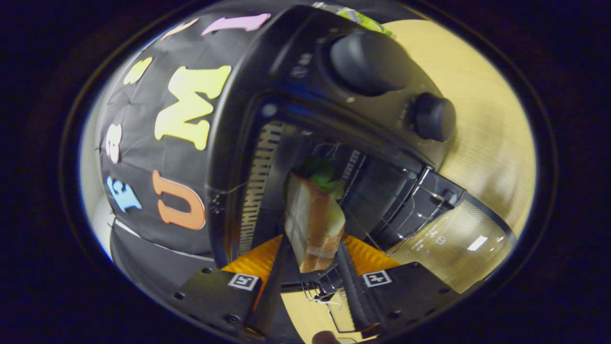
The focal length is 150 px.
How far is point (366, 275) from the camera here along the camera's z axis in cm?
6.2

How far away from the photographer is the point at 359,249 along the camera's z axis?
97 millimetres

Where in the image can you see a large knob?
(367, 62)

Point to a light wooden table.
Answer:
(482, 95)

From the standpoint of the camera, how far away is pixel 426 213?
0.142 metres

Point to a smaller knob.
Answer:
[433,117]

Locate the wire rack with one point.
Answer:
(410, 200)

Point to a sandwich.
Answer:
(312, 222)

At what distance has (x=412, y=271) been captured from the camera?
5.6 cm

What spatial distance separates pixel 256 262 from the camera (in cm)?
8.1

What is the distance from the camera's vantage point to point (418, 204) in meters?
0.154

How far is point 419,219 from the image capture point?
149 millimetres

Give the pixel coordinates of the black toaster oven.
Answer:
[267,71]

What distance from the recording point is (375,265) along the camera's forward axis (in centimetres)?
7.4

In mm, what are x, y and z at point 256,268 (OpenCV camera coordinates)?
(-34, 68, 75)
